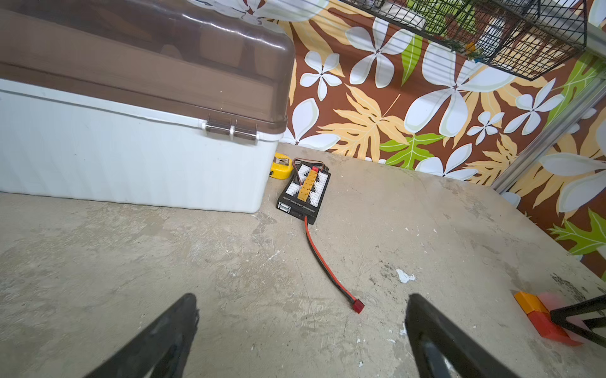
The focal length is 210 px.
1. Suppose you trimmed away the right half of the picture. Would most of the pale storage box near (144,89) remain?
Yes
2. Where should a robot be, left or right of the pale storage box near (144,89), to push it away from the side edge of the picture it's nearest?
Left
